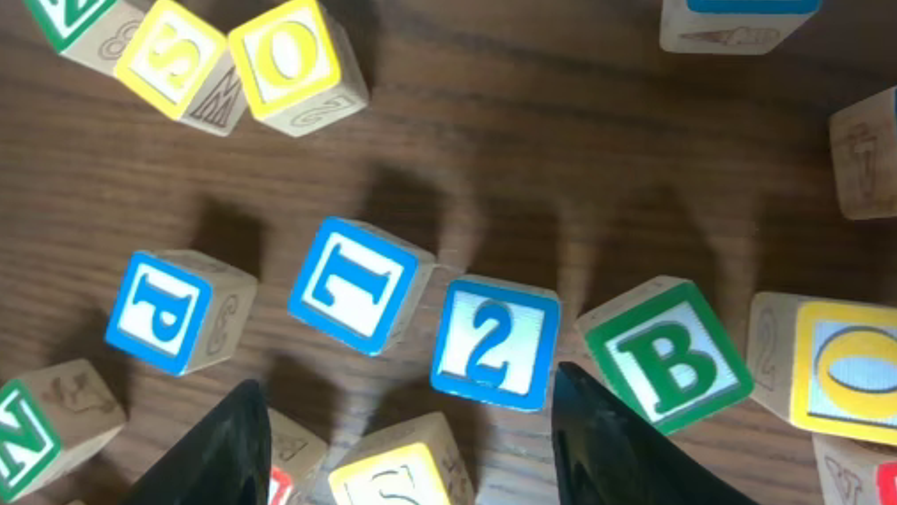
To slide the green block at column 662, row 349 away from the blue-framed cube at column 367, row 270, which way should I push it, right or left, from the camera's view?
right
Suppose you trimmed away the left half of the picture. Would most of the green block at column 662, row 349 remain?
yes
